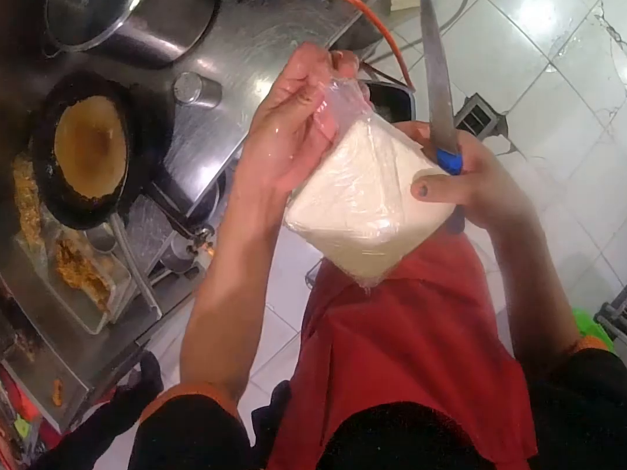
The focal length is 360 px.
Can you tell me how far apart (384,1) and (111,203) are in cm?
97.0

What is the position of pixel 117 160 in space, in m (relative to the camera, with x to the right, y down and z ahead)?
(-0.399, -0.141, 0.640)

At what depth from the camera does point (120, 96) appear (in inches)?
24.38

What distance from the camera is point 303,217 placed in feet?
1.040

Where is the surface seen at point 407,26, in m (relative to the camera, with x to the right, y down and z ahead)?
(0.350, -0.797, 1.182)

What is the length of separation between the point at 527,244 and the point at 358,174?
0.183 m

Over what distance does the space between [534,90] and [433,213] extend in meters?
1.311

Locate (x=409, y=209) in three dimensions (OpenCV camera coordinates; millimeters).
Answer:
(80, -21, 293)

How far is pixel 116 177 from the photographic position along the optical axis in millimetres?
646

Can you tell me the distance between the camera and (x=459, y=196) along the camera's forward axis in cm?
27.5

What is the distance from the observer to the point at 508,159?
1.282 metres

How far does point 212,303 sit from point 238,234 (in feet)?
0.243

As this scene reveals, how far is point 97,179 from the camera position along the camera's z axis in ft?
2.152

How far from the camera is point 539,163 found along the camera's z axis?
1257 mm

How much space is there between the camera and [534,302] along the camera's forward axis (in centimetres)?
32.2

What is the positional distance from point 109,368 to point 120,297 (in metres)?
0.242

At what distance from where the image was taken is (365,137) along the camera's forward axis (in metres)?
0.258
